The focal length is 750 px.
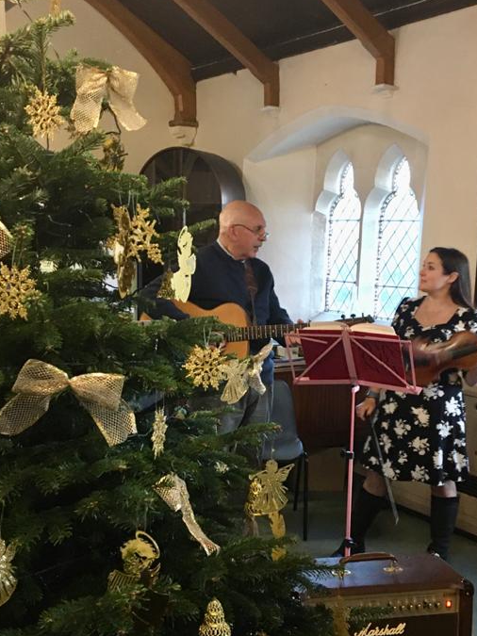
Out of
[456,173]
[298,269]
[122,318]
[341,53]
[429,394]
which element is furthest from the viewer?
[298,269]

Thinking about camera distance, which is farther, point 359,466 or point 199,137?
point 199,137

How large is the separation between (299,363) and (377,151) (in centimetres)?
165

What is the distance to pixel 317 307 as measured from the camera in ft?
18.8

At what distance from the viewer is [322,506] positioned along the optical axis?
4.30m

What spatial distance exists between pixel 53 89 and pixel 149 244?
322 millimetres

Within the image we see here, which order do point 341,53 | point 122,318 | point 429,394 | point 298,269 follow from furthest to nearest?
point 298,269, point 341,53, point 429,394, point 122,318

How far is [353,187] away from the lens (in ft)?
17.8

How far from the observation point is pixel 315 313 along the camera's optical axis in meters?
5.73

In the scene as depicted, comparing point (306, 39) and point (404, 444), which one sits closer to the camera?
point (404, 444)

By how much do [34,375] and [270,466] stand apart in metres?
0.58

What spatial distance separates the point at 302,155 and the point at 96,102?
14.9 ft

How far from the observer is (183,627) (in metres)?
1.32

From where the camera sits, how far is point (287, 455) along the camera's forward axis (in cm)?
344

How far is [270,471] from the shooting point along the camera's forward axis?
1.51m

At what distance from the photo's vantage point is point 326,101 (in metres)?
4.81

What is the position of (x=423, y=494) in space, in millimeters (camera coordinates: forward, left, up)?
(4139, -1041, -991)

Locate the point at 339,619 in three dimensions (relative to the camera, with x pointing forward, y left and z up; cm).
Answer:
(157, -22, -65)

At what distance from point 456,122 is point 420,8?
2.17 ft

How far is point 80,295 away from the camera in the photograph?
1.40 metres

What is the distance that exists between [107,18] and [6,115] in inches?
195

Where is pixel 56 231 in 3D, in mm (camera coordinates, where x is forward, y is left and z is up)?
(1363, 328, 155)

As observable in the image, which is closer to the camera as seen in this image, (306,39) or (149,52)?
(306,39)
